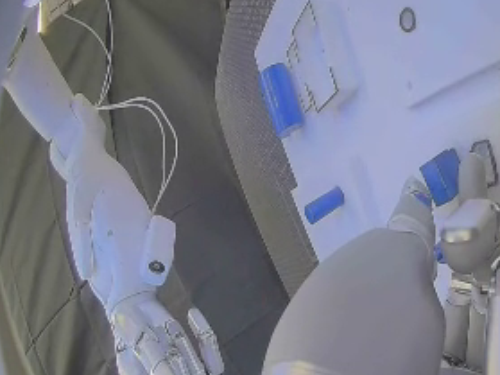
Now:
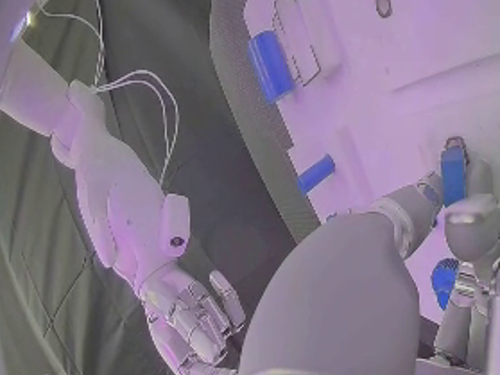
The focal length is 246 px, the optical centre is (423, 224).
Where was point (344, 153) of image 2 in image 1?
[355, 182]
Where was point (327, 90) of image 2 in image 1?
[339, 118]
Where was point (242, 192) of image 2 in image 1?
[237, 249]
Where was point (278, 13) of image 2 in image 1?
[296, 41]
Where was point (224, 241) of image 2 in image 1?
[216, 297]
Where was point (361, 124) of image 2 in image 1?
[375, 149]
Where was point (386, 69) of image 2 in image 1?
[407, 82]
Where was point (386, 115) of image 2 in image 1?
[404, 134]
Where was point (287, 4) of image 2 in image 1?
[307, 27]
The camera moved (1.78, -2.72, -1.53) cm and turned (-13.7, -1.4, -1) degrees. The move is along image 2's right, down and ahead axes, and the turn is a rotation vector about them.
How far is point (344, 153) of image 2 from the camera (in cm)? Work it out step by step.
Same point in image 1: (355, 182)
Lens distortion: too large to triangulate
Estimated depth ≈ 22.1 cm
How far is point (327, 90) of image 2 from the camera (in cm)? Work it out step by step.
Same point in image 1: (339, 118)
Lens distortion: too large to triangulate
Estimated depth ≈ 19.4 cm
